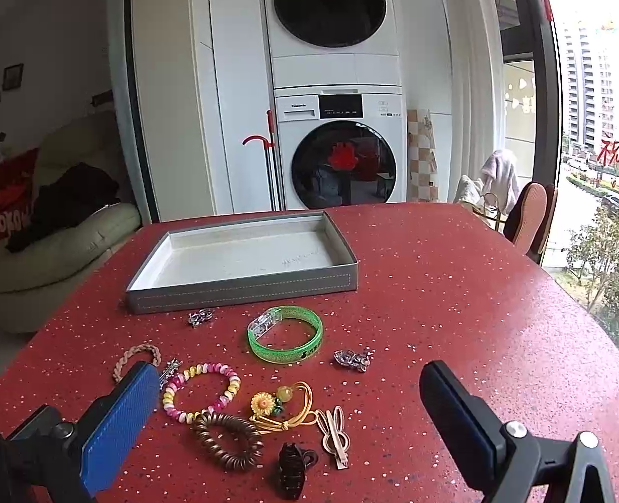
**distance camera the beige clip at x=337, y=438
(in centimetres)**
About 19.3 centimeters.

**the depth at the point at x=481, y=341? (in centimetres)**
I'd say 27.6 centimeters.

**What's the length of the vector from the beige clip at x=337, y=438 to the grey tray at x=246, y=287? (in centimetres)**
It's about 20.8 centimeters.

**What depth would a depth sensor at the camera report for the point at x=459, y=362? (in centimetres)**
About 25.5 centimeters from the camera.

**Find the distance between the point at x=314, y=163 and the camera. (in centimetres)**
Somewhere near 141.4 centimeters.

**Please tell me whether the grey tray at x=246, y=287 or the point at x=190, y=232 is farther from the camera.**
The point at x=190, y=232 is further.

